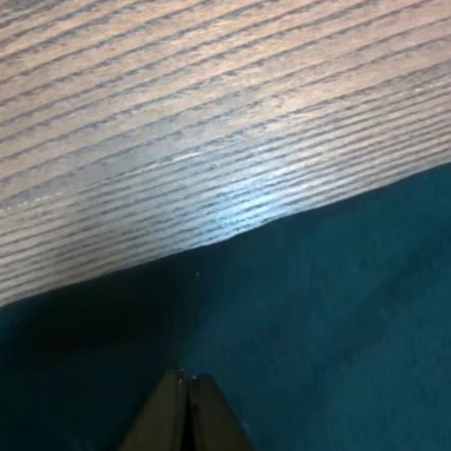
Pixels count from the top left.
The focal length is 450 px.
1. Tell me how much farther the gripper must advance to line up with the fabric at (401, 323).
5.6 cm more.
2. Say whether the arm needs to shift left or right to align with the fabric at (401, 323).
Hmm, right.
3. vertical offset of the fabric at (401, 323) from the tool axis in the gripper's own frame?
Move the gripper 2.5 cm down.
